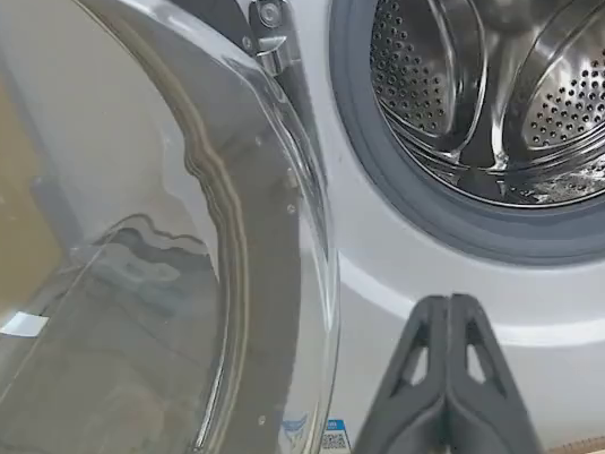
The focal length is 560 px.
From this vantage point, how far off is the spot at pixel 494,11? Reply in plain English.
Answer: 70.6 cm from the camera.
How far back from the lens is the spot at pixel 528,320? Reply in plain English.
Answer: It's 48.6 cm away.
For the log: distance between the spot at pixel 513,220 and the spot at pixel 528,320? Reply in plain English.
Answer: My estimate is 10.1 cm.
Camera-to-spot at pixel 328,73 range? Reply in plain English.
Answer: About 42.0 cm.
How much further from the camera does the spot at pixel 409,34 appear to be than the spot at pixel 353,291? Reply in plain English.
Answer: 23.3 cm farther.
